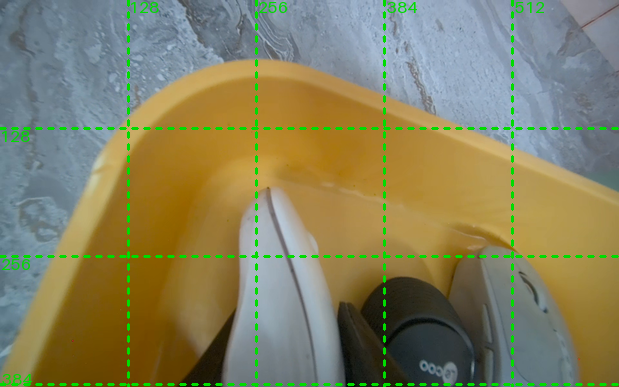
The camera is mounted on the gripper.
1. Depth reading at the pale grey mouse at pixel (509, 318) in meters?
Maybe 0.104 m.
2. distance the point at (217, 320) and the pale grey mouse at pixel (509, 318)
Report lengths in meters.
approx 0.143 m
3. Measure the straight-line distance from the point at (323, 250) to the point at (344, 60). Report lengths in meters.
Looks like 0.120 m.
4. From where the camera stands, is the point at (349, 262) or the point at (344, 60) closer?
The point at (349, 262) is nearer.
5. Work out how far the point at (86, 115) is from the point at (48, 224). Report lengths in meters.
Roughly 0.052 m in a straight line.
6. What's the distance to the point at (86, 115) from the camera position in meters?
0.110 m.
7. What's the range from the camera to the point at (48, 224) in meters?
Around 0.100 m.
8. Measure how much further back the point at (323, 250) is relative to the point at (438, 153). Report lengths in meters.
About 0.028 m further away.
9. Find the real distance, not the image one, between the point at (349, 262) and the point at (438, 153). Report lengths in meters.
About 0.071 m apart.
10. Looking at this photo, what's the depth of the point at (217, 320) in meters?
Close to 0.109 m.
